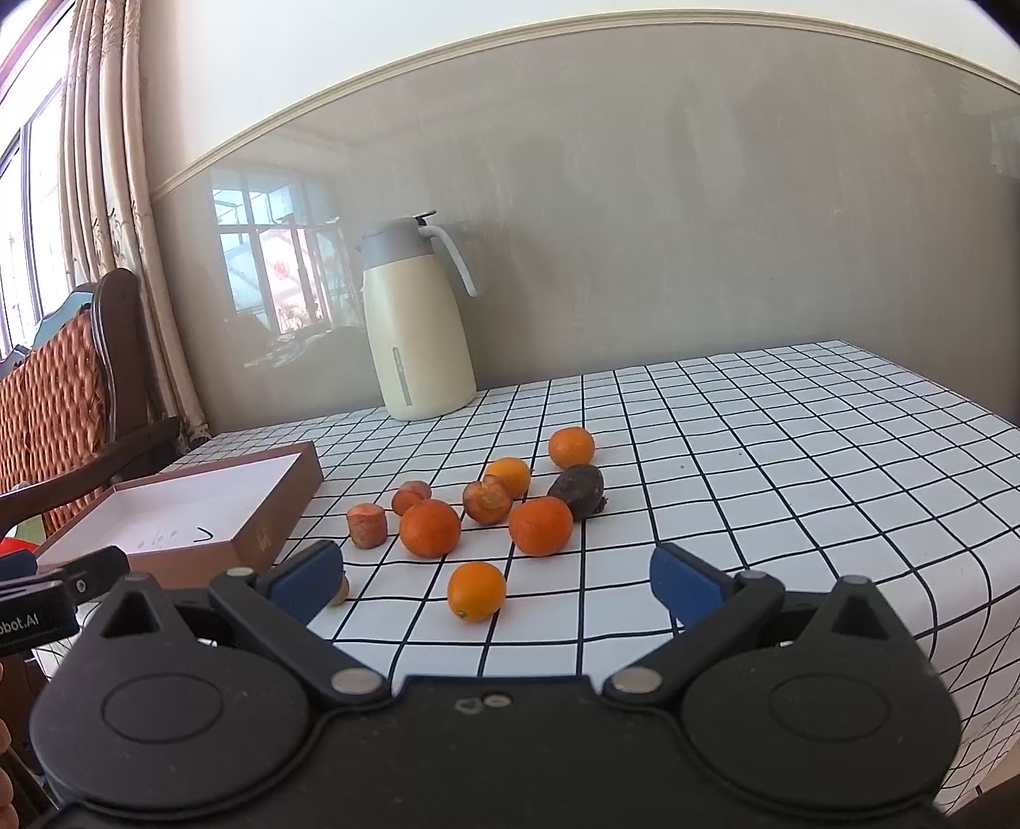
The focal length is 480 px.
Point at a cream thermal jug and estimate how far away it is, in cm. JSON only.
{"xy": [412, 317], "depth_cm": 59.8}
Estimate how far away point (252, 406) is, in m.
0.851
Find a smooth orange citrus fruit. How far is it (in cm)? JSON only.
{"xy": [476, 591], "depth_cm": 23.9}
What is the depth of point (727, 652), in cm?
6.4
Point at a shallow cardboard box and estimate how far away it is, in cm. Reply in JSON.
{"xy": [185, 525], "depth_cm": 43.9}
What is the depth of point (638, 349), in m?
0.689
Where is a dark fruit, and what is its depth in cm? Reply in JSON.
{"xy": [579, 484], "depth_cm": 31.8}
